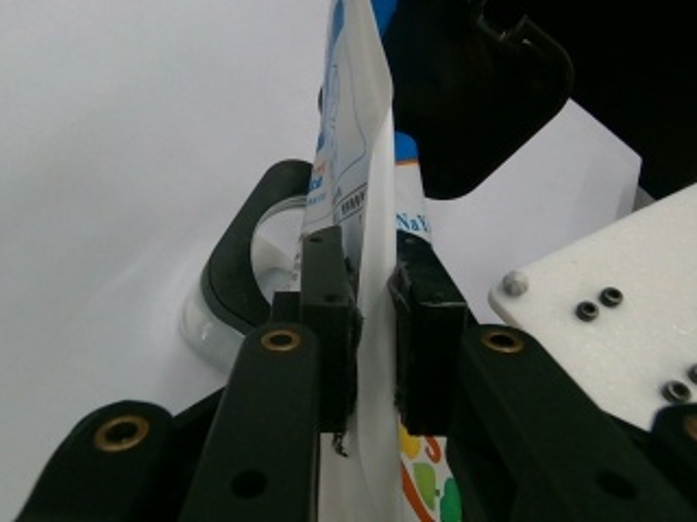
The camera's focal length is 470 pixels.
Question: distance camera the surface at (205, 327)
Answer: 21.4 cm

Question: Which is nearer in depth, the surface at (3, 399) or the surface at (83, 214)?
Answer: the surface at (3, 399)

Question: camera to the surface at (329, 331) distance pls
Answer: 8.2 cm

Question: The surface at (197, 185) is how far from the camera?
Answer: 25.7 cm

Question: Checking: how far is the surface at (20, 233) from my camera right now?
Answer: 20.7 cm

